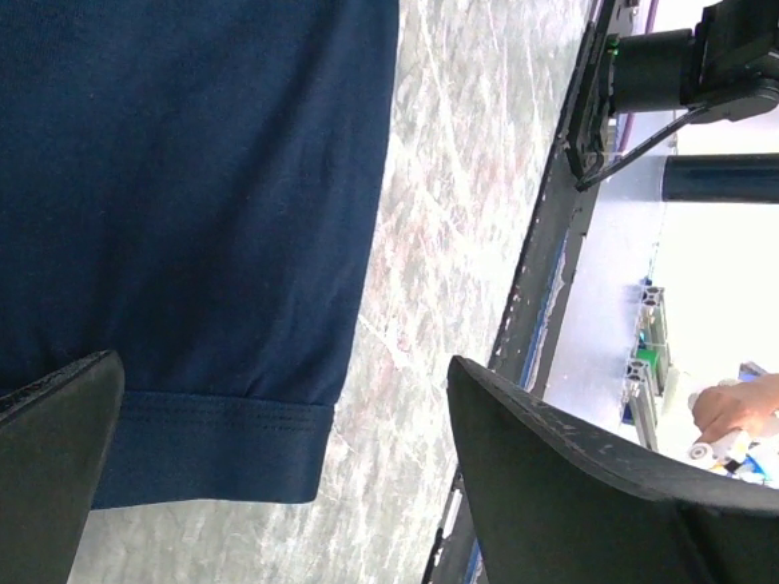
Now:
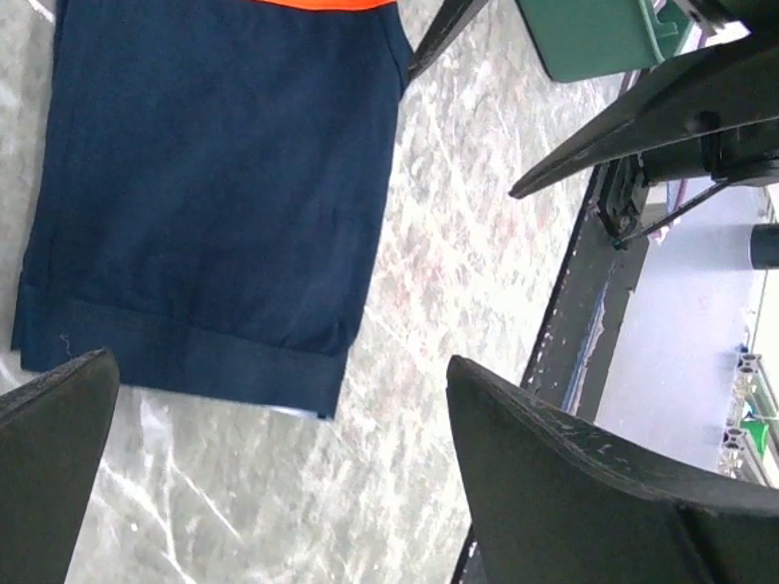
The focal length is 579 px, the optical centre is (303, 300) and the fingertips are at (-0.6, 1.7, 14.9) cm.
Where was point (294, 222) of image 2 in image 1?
[260, 188]
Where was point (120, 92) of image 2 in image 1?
out of view
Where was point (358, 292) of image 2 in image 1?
[353, 289]
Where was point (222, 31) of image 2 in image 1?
out of view
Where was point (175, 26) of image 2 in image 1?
out of view
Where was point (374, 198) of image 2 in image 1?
[370, 144]
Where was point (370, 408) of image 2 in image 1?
[343, 431]
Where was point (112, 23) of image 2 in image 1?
out of view
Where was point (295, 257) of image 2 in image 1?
[266, 240]
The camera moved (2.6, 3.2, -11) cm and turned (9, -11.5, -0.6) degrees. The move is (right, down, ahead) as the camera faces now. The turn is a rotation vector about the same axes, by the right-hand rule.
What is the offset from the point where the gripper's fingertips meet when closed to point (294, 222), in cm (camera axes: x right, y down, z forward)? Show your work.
In image 1: (260, 188)
Lens distortion: small
Without the rotation = (260, 188) rotated by (-9, 11.5, 0.6) degrees = (377, 280)
Disparity in x = 377 - 294 = 83 px
Pixels from centre = 377 - 303 = 74 px
Depth = (focal length · move right - pixels from centre · move ahead) / disparity = (579 · 2.6 - 74 · (-11)) / 83 = (1505.4 - (-814)) / 83 = 2319.4 / 83 = 27.9 cm
Right of the camera = (x - centre x) · depth / focal length = (294 - 303) · 27.9 / 579 = -0.4 cm
Down from the camera = (y - centre y) · depth / focal length = (222 - 300) · 27.9 / 579 = -3.8 cm
From the fingertips = (right, down, depth) - fingertips = (-0.4, -3.8, 27.9) - (-0.6, 1.7, 14.9) = (0.2, -5.5, 13.0) cm
Between the fingers? no
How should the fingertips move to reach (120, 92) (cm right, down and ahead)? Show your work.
In image 1: out of view, so can't triangulate
Estimated depth ≈ 23.5 cm
Right of the camera = (x - centre x) · depth / focal length = (120 - 303) · 23.5 / 579 = -7.4 cm
Down from the camera = (y - centre y) · depth / focal length = (92 - 300) · 23.5 / 579 = -8.4 cm
From the fingertips = (right, down, depth) - fingertips = (-7.4, -8.4, 23.5) - (-0.6, 1.7, 14.9) = (-6.8, -10.1, 8.6) cm
Between the fingers? no
